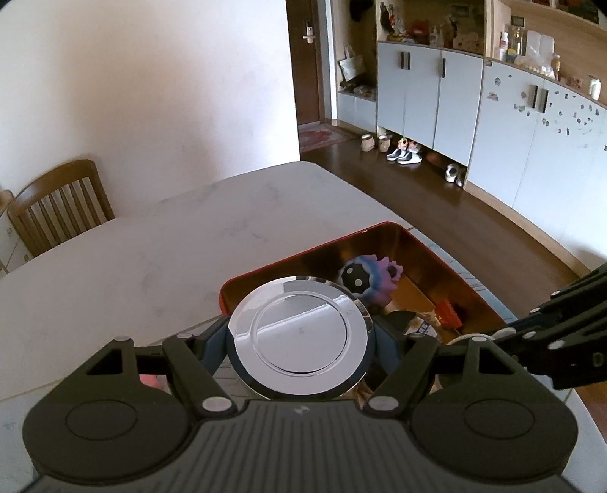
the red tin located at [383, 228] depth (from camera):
269 mm
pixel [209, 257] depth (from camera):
343 mm
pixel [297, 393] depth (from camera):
113 mm
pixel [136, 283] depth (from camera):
315 mm
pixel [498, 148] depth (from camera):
1373 mm
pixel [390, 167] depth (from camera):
2074 mm
